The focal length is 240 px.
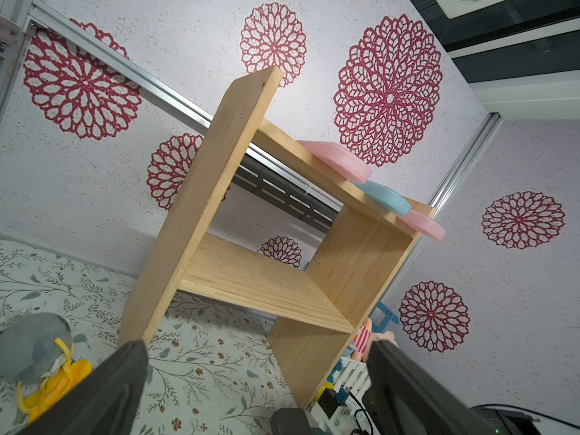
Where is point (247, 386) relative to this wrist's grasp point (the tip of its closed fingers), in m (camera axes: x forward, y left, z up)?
(0.402, 0.079, -0.276)

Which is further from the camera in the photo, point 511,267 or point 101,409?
point 511,267

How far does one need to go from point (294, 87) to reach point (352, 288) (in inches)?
18.66

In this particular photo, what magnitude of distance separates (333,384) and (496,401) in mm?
433

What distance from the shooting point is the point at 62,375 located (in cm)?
30.1

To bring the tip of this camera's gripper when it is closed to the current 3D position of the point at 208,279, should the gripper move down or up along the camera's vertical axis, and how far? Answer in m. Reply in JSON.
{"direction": "down", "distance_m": 0.036}

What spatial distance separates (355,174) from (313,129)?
40.0 cm

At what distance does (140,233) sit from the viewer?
1.955 ft

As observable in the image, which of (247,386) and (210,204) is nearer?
(210,204)

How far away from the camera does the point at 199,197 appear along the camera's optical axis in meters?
0.317

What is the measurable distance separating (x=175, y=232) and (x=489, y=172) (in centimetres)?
100.0

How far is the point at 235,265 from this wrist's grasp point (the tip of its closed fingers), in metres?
0.374

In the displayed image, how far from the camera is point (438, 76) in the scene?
775mm

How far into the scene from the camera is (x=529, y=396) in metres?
0.662

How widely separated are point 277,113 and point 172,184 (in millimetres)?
318

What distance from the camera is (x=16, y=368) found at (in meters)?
0.265

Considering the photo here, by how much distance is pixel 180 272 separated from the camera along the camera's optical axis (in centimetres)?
29.4

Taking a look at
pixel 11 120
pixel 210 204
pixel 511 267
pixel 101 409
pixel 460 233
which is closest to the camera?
pixel 101 409

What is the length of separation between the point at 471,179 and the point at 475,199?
0.249ft

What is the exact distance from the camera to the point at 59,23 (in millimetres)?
400

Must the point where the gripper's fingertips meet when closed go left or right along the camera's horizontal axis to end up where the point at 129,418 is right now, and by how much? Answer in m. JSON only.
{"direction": "left", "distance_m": 0.047}

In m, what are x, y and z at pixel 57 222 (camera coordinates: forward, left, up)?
(0.507, 0.538, -0.011)

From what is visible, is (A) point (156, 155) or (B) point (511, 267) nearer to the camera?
(A) point (156, 155)

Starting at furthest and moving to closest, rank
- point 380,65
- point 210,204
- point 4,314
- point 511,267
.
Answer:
point 511,267, point 380,65, point 4,314, point 210,204

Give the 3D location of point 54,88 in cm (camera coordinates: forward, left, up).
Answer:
(43.6, 47.2, 24.3)

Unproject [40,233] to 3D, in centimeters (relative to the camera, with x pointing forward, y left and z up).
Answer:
(50.0, 57.4, -3.6)

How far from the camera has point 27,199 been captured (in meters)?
0.470
